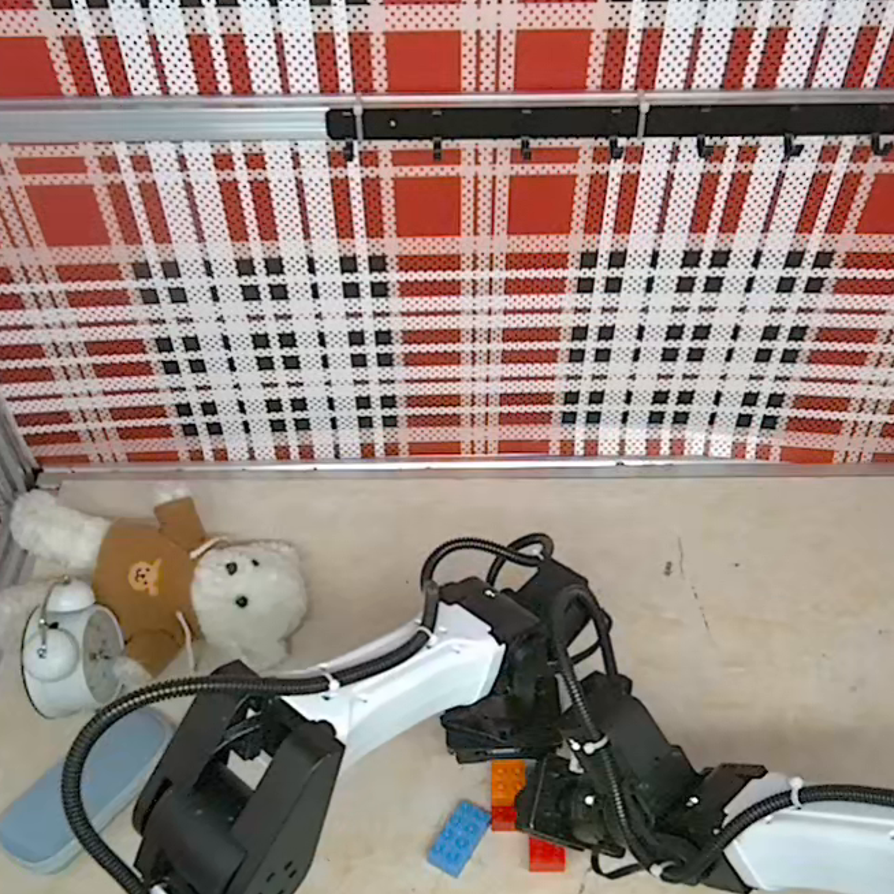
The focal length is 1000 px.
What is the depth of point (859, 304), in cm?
110.8
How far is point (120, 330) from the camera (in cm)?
112.6
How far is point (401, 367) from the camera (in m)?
1.177
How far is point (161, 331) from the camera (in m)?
1.128
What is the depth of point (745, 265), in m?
1.072
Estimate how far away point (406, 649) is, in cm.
63.3
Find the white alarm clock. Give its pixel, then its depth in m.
(71, 658), 0.927 m
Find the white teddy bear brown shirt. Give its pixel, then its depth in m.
(181, 598), 1.027 m
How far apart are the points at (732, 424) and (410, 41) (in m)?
0.609
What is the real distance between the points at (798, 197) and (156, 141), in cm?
63.3
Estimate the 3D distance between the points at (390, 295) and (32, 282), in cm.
38.1
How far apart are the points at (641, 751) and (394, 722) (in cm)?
19.9
